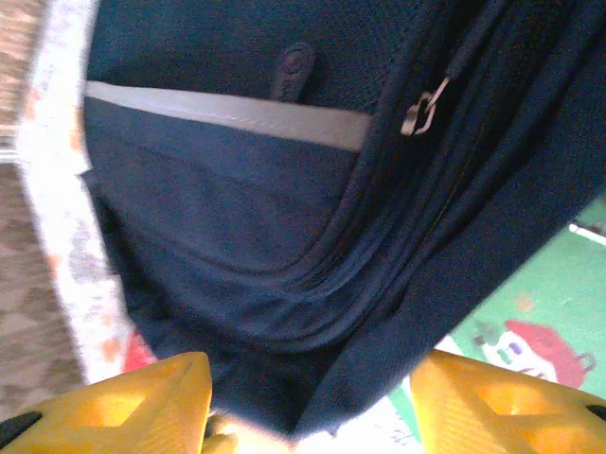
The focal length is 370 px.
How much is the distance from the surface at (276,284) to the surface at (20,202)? Straight line: 83.4 centimeters.
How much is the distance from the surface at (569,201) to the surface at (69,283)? Straight line: 70.5 centimeters.
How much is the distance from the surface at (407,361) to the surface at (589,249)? Straight line: 10.1 centimeters.
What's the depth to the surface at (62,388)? I'd estimate 66.8 centimeters.
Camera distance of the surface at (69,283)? Around 61.0 centimeters.
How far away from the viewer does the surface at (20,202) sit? 72.9 centimeters from the camera.
